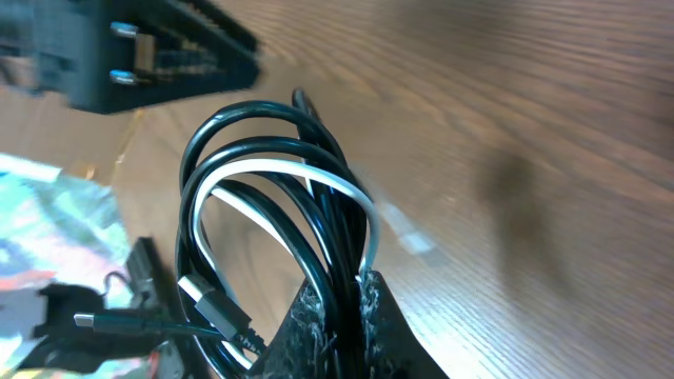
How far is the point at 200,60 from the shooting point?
16.9cm

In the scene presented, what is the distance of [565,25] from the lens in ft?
0.85

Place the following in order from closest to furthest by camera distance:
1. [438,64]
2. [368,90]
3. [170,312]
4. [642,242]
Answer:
[642,242]
[438,64]
[368,90]
[170,312]

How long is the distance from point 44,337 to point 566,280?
47.9 centimetres

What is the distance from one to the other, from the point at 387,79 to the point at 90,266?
3.300ft

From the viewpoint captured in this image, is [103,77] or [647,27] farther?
[647,27]

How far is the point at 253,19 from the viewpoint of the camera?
59.7cm

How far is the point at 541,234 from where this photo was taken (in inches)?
9.12

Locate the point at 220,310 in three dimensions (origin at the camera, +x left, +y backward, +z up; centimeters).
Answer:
(4.6, -13.8, -5.0)

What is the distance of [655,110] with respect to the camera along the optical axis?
0.692 ft

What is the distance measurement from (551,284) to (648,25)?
0.18 m

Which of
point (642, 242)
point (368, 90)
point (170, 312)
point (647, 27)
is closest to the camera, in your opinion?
point (642, 242)

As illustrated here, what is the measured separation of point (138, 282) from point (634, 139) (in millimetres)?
629

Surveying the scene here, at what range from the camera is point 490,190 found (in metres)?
0.26

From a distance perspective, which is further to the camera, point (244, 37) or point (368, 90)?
point (368, 90)

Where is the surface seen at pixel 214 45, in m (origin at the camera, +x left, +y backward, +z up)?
(0.059, -0.168, 0.070)

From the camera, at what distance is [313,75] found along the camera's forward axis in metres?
0.44

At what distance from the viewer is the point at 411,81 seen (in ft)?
1.11

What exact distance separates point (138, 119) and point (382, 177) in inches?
29.93

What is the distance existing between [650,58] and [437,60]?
0.15 m

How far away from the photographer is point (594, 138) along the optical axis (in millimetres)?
227

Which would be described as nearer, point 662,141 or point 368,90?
point 662,141

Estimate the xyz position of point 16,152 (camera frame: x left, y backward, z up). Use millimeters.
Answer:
(696, -742, 78)
